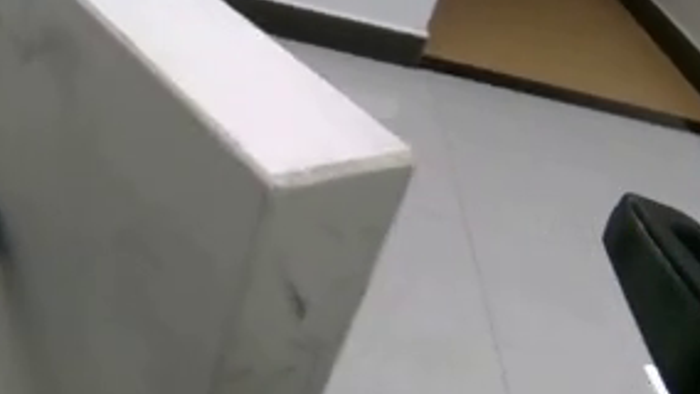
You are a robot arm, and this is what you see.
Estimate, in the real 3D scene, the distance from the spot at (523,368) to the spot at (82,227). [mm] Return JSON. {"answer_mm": 1184}
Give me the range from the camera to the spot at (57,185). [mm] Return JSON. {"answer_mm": 106}
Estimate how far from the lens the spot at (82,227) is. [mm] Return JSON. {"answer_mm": 103}
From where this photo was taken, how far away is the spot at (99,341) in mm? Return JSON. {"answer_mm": 105}
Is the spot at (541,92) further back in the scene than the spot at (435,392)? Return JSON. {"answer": true}
